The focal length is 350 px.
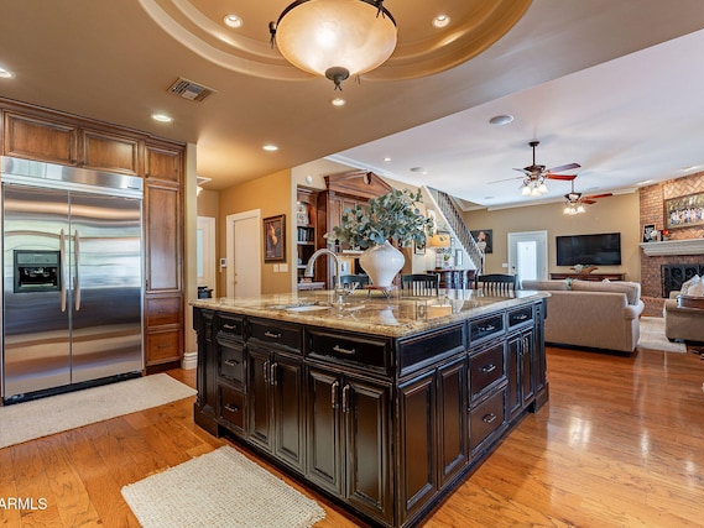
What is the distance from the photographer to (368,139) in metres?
4.10

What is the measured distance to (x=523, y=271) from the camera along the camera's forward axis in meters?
10.8

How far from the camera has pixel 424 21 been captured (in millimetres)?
2414

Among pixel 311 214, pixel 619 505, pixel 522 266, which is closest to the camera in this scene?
pixel 619 505

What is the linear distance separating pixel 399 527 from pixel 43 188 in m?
3.91

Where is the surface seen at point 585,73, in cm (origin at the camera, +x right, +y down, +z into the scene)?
(230, -187, 348)

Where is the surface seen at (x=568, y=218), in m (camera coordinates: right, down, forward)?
(6.07, -1.28, 9.92)

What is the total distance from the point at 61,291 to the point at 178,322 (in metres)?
1.19

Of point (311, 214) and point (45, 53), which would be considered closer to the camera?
point (45, 53)

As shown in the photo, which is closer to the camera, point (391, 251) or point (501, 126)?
point (391, 251)

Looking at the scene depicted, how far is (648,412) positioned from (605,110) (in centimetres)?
352

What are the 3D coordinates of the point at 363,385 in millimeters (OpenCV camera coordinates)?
(47, 510, 1492)

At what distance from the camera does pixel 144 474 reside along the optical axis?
2.01 metres

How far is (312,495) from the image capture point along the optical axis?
5.80 feet

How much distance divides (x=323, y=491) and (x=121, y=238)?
10.7 feet

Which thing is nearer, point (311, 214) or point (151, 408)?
point (151, 408)

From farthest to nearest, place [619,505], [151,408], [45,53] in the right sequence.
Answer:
[151,408]
[45,53]
[619,505]

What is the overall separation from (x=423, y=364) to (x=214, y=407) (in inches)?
64.1

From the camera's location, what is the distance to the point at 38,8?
2.01 metres

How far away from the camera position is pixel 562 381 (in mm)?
3443

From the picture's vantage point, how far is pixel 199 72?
2684 mm

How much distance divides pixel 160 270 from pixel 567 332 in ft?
16.8

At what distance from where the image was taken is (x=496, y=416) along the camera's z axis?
2105 mm
